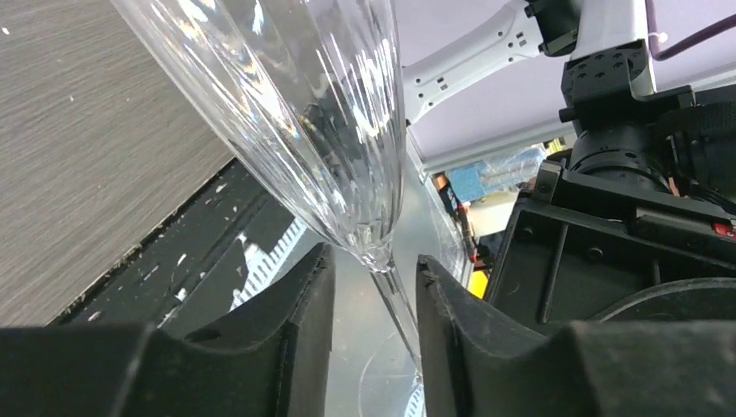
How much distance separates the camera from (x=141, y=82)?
0.431 metres

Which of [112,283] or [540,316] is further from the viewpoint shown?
[112,283]

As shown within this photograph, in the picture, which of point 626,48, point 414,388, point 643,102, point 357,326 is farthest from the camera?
point 414,388

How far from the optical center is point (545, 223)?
0.189 m

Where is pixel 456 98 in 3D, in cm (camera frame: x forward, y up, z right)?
(84.5, 21.8, 17.6)

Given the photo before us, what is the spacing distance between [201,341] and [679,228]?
19.3cm

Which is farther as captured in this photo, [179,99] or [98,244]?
[179,99]

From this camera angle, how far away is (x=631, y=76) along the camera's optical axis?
0.902ft

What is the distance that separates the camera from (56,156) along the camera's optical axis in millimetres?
354

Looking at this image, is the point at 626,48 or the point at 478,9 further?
the point at 478,9

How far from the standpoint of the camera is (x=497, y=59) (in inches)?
19.83

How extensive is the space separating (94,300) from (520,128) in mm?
774

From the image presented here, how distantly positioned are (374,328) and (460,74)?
388 millimetres

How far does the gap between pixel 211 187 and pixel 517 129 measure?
63.3 cm

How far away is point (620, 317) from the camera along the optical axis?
0.165 meters

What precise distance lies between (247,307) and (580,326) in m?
0.071

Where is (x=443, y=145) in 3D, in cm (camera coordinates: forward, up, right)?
(94.1, 13.8, 16.6)

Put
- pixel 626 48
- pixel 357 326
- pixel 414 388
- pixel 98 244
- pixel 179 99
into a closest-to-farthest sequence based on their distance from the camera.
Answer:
pixel 626 48 < pixel 98 244 < pixel 179 99 < pixel 357 326 < pixel 414 388

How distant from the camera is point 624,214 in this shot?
18.9 centimetres

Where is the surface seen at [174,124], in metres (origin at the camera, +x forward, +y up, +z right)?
(0.452, 0.087, -0.200)

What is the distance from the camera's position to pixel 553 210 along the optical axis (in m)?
0.193

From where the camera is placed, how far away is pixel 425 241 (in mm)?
879

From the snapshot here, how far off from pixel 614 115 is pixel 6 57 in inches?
17.67
